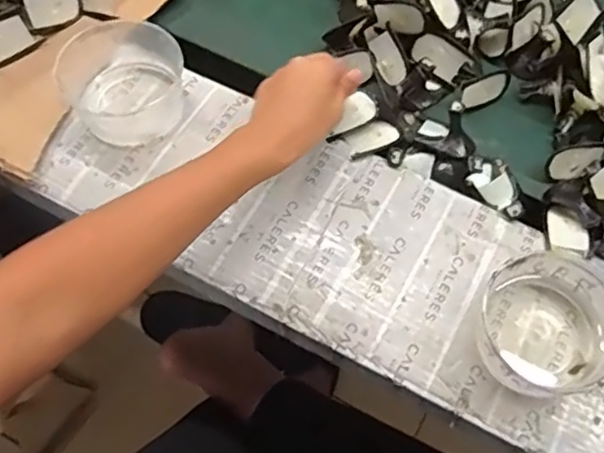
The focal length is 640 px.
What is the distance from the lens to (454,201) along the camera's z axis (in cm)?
62.5

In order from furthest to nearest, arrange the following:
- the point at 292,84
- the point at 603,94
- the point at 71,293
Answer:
the point at 603,94
the point at 292,84
the point at 71,293

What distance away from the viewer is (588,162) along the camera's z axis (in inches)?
25.10

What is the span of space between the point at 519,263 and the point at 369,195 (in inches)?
6.43

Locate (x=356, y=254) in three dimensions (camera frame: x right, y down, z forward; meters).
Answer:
(0.053, 0.025, 0.598)

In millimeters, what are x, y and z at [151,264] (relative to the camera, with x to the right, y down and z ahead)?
(-110, 28, 480)

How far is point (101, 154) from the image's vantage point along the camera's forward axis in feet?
2.144

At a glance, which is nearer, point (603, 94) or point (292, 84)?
point (292, 84)

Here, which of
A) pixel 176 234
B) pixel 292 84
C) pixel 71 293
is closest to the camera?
pixel 71 293

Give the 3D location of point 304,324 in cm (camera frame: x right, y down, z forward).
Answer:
(0.4, 8.7, 57.5)

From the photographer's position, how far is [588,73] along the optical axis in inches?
25.81

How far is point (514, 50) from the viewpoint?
27.94 inches

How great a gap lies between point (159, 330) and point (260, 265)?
43.0 cm

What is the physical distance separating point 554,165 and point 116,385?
107.8 cm

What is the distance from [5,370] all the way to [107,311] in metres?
0.085

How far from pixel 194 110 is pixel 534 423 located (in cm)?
44.8

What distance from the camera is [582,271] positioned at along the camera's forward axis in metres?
0.534

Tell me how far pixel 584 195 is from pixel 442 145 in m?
0.151

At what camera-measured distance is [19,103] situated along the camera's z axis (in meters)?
0.684

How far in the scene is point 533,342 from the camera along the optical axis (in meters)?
0.539

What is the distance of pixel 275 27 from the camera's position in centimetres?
78.2
